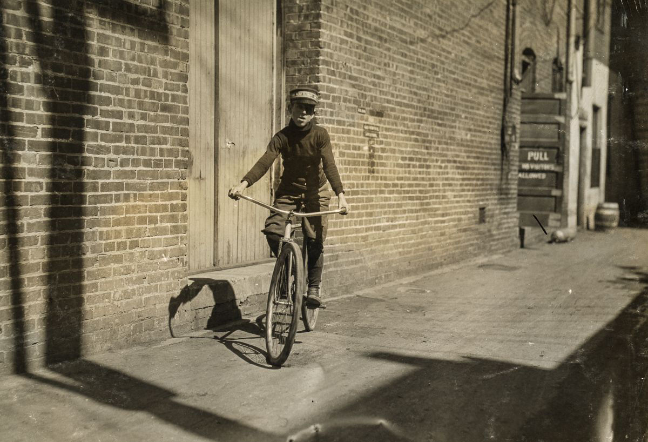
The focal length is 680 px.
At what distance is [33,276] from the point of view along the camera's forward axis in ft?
15.9

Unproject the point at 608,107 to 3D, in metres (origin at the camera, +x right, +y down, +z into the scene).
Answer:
(9.45, -3.77, 22.69)

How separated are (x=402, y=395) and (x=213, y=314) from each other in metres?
2.51

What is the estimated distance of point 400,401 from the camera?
14.3 feet

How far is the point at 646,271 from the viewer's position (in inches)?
433

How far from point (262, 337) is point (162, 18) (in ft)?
9.42

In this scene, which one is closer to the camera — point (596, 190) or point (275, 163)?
point (275, 163)

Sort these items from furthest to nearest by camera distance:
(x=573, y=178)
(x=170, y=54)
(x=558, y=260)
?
(x=573, y=178), (x=558, y=260), (x=170, y=54)

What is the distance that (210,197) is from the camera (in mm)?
6949

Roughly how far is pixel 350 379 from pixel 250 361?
883 mm

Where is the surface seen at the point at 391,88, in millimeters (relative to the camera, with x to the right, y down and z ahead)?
(922, -1819, 9383)

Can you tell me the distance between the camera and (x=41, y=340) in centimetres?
491

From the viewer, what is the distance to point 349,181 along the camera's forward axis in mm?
8453

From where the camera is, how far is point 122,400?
14.2 ft

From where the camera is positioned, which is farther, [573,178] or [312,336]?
[573,178]

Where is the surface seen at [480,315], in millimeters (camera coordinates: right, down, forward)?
(1678, 1014, 7316)

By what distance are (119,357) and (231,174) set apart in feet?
8.38

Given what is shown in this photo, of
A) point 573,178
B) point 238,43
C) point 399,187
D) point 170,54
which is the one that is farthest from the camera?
point 573,178

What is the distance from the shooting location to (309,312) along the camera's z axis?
6.23 metres

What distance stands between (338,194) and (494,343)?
74.9 inches

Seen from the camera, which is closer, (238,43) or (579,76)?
(238,43)

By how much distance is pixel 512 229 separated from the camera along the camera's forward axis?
1430cm

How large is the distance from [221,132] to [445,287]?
387 cm
